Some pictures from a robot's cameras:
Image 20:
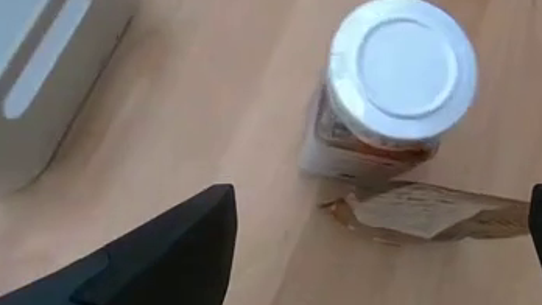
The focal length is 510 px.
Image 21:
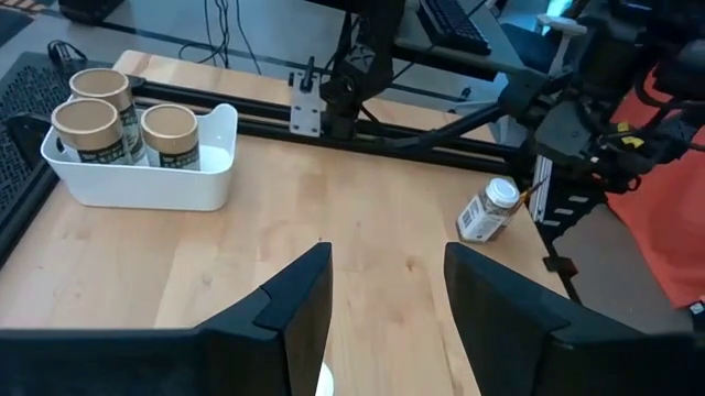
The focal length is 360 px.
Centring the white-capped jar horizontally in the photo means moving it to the left.
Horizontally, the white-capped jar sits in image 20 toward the right.
